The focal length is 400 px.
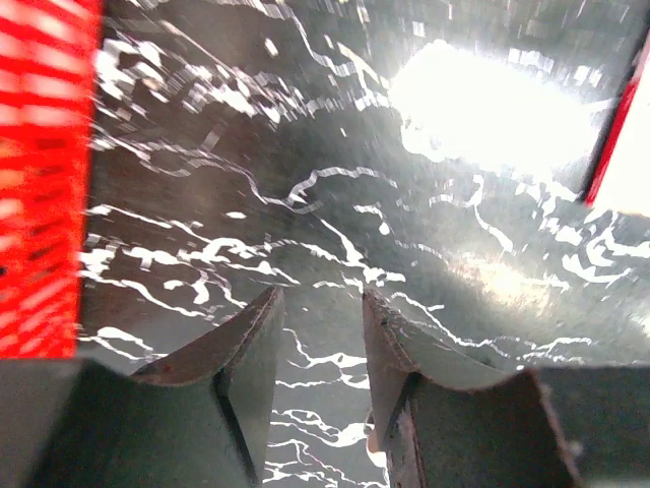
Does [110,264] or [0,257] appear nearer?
[0,257]

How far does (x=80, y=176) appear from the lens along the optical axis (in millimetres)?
247

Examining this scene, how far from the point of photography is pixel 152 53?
235 millimetres

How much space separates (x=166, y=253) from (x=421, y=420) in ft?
0.80

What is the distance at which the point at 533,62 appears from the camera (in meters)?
0.22

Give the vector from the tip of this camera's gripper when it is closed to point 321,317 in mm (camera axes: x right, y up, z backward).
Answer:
(-1, -28, -120)

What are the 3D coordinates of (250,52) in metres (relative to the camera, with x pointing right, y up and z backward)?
(-0.044, 0.114, -0.229)

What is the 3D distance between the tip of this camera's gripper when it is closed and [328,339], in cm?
13.2

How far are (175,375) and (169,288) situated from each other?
0.22 metres

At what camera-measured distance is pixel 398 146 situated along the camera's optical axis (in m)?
0.23

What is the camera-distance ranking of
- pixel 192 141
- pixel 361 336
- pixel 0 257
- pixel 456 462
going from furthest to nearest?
1. pixel 361 336
2. pixel 192 141
3. pixel 0 257
4. pixel 456 462

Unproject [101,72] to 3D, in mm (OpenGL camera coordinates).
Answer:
(-138, 107, -241)

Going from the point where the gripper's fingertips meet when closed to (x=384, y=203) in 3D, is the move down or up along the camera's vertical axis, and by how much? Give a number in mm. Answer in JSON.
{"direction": "up", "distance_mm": 46}

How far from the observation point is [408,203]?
0.24m

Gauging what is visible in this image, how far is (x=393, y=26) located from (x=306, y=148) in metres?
0.08

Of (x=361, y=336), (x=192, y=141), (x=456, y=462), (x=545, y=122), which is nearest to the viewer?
(x=456, y=462)

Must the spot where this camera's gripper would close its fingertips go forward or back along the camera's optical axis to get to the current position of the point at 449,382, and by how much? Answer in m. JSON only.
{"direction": "back", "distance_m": 0.085}

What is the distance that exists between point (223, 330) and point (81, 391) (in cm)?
6.7

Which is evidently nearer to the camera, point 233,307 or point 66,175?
point 66,175

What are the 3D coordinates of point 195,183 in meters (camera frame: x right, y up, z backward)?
(-0.084, 0.041, -0.253)

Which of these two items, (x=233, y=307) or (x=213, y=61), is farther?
(x=233, y=307)

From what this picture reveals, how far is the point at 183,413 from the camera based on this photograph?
4.9 cm

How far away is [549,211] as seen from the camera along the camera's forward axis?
23.6cm

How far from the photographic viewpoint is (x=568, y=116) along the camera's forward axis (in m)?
0.22

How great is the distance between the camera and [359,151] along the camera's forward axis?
23.8 centimetres

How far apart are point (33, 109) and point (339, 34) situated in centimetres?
16.5

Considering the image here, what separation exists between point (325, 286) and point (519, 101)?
15.9 centimetres
